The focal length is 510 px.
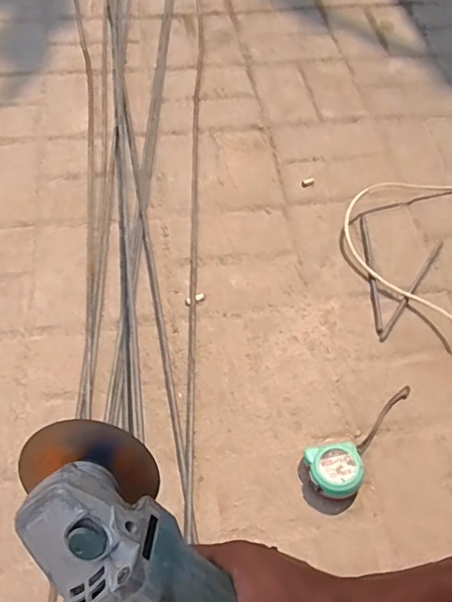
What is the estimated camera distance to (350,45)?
123.9 centimetres

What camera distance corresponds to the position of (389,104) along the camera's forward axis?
110.7 cm

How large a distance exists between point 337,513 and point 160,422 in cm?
25.3

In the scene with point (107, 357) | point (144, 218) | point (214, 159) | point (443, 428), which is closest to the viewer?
point (443, 428)

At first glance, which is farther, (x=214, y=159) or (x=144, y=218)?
(x=214, y=159)

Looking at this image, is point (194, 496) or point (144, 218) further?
point (144, 218)

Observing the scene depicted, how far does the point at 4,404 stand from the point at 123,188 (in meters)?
0.431

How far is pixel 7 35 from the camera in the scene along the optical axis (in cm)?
126.9

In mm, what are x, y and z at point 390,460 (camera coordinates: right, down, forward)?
(213, 207, 634)

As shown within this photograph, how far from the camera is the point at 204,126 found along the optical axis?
1052 mm

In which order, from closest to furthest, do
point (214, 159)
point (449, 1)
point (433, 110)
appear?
point (214, 159), point (433, 110), point (449, 1)

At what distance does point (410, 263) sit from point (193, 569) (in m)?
0.670

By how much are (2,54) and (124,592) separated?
125.9 cm

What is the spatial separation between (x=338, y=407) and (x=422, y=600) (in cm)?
38.7

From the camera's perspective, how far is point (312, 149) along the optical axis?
3.318 ft

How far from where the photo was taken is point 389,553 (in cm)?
56.4

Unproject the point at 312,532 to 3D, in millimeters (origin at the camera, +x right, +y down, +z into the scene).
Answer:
(102, 274, 575)

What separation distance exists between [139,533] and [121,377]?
1.461 feet

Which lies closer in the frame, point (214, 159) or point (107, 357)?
point (107, 357)

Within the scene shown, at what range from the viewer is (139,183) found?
943 mm

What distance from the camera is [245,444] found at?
2.122 ft

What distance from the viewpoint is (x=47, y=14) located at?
132.3 cm

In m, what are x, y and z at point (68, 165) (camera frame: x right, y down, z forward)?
(-0.282, -0.238, 0.967)
